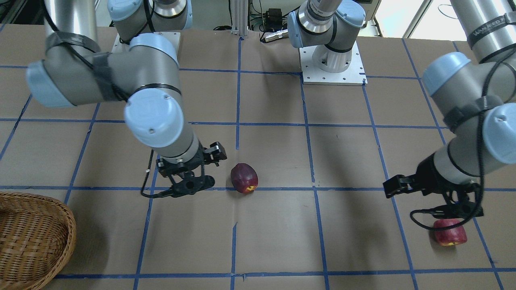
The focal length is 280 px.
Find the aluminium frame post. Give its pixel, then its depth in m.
(239, 7), 1.087 m
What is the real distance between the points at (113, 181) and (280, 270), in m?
0.553
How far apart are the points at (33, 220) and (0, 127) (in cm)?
38.0
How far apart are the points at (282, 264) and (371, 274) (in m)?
0.237
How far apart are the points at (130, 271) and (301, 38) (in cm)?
84.9
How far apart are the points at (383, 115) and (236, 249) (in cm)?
69.7
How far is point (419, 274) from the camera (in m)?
0.758
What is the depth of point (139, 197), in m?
0.825
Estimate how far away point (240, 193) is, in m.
0.839
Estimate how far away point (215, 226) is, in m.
0.796
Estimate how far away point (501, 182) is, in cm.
90.5
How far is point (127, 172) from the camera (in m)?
0.864
